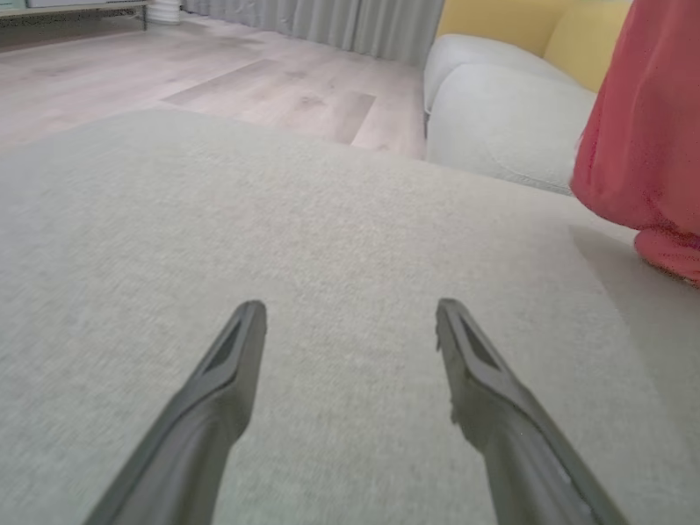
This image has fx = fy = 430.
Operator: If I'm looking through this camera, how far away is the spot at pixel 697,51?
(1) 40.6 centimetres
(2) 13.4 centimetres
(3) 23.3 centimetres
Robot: 3
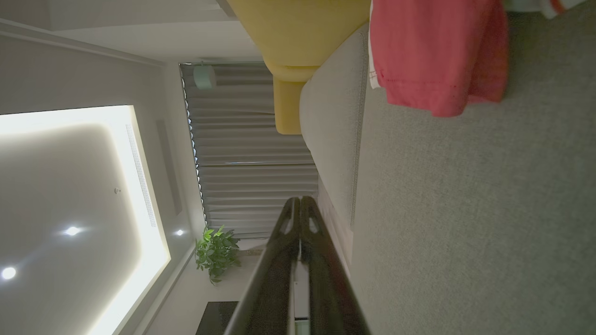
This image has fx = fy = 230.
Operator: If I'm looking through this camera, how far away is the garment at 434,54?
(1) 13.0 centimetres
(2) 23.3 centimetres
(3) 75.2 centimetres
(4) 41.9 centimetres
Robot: 1
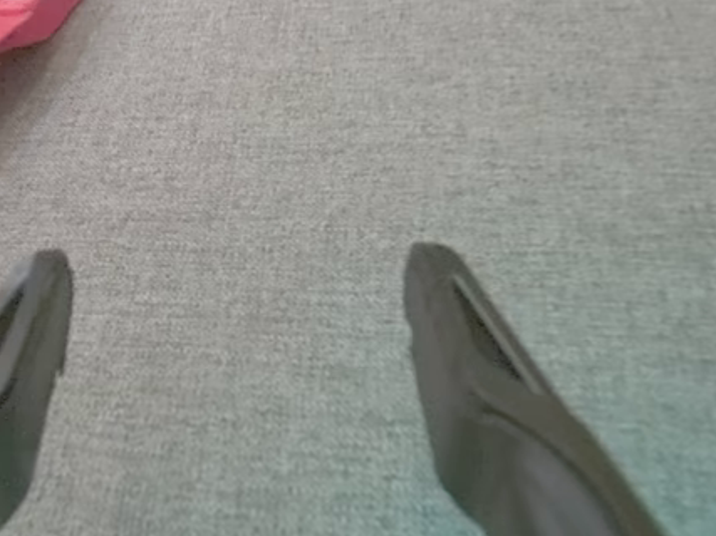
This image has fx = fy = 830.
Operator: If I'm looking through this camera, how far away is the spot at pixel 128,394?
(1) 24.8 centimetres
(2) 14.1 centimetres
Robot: 2
